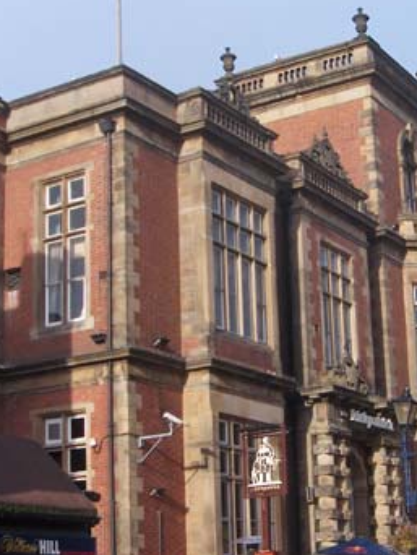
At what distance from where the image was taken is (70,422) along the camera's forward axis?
28.4 m

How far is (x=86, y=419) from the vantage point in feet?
91.7

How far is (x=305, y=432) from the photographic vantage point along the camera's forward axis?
32888mm

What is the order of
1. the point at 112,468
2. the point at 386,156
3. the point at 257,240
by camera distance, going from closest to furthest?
the point at 112,468
the point at 257,240
the point at 386,156

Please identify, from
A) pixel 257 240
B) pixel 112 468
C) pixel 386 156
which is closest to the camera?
pixel 112 468

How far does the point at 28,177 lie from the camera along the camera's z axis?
30.7 metres

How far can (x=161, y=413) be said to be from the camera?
28410 millimetres

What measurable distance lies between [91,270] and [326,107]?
15728 mm

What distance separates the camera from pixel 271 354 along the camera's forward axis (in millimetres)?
32141

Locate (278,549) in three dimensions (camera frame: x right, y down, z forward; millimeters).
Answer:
(1733, 6755, 30473)

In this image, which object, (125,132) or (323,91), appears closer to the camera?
(125,132)

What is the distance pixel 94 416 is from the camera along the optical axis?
27763mm

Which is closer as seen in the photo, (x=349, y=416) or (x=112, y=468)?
(x=112, y=468)

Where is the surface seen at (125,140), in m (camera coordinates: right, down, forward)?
(-1.92, -3.18, 28.90)

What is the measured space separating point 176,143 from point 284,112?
12431mm

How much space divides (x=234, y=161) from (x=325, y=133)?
8369 millimetres

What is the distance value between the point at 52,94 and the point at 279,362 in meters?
9.04

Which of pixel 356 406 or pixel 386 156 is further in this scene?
pixel 386 156

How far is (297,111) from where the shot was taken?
4223 cm

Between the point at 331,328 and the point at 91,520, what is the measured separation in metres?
16.3

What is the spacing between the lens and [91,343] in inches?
1112

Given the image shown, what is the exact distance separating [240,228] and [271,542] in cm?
804

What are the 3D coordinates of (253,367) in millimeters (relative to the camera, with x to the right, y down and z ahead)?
(1143, 2266, 31030)
